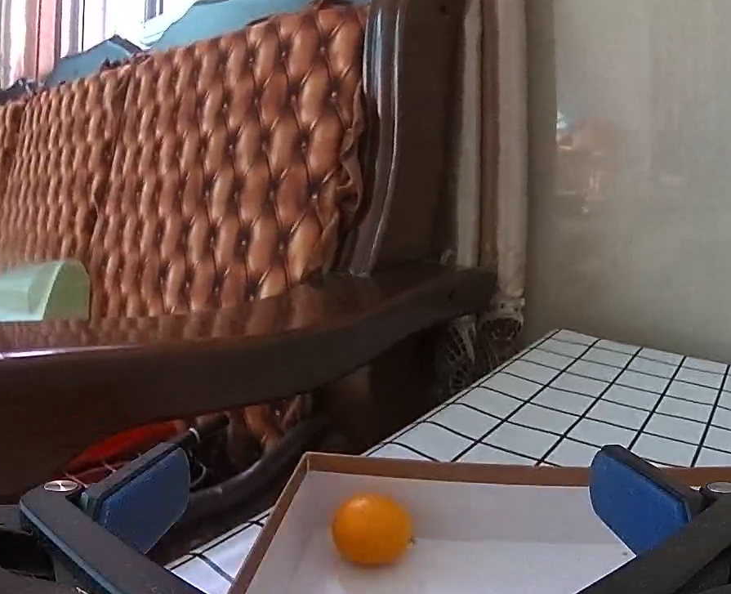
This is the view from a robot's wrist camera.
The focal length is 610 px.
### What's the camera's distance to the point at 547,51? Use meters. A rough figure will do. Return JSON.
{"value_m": 0.62}

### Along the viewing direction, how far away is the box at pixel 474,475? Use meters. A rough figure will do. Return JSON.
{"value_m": 0.29}

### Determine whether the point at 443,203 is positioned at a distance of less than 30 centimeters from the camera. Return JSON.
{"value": false}

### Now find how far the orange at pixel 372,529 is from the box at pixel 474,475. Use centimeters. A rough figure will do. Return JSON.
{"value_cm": 6}

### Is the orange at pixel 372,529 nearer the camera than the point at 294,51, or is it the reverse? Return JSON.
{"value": "orange at pixel 372,529"}

